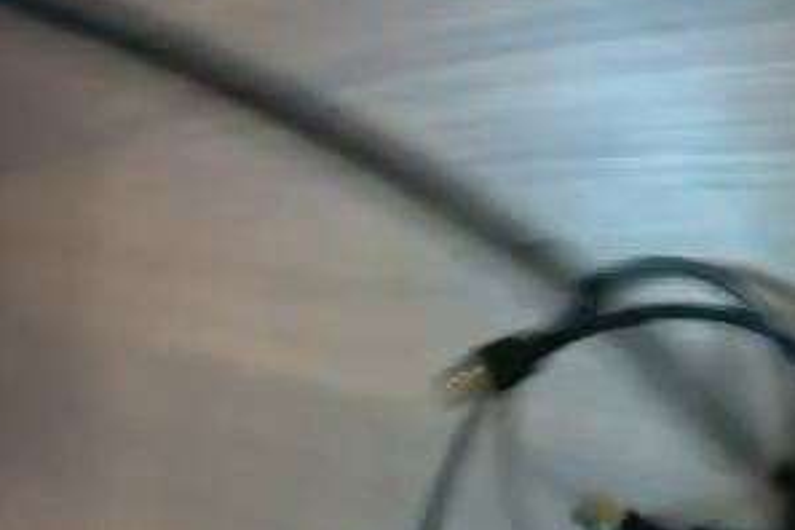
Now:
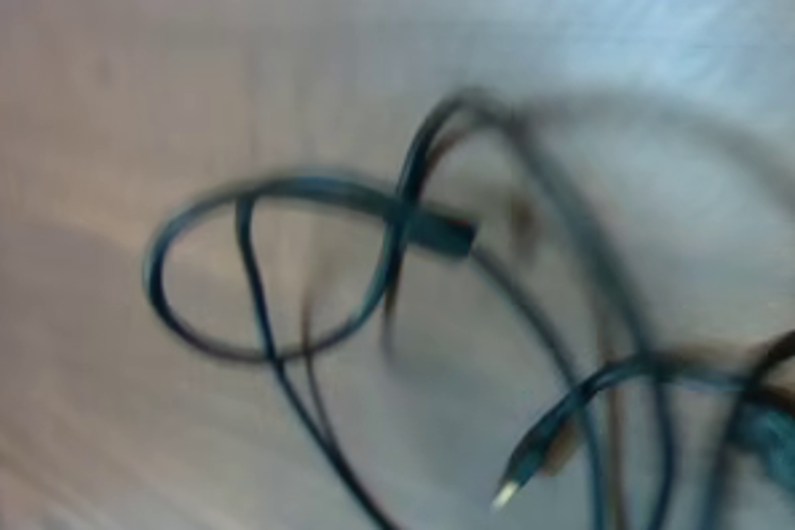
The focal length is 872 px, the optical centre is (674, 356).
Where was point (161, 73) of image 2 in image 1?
[317, 204]
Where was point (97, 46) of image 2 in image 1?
[255, 185]
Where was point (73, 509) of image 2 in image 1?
out of view
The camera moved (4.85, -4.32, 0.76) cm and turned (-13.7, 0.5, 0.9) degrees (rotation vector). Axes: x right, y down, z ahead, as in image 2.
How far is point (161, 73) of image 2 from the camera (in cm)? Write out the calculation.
Match in image 1: (317, 204)
Lens distortion: small
With the camera's turn undone = (317, 204) rotated by (13.7, -0.5, -0.9) degrees = (277, -19)
Parallax in x = 277 − 161 = 116 px
Pixels from centre = 277 − 674 = -397 px
Depth = (focal length × move right − pixels from centre × move ahead) ÷ parallax = (872 × 4.85 − (-397) × 0.76) ÷ 116 = (4229.2 − (-301.72)) ÷ 116 = 4530.92 ÷ 116 = 39.1 cm
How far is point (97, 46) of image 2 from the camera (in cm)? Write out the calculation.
Match in image 1: (255, 185)
Lens distortion: small
With the camera's turn undone = (255, 185) rotated by (13.7, -0.5, -0.9) degrees = (207, -41)
Parallax in x = 207 − 97 = 110 px
Pixels from centre = 207 − 674 = -467 px
Depth = (focal length × move right − pixels from centre × move ahead) ÷ parallax = (872 × 4.85 − (-467) × 0.76) ÷ 110 = (4229.2 − (-354.92)) ÷ 110 = 4584.12 ÷ 110 = 41.7 cm
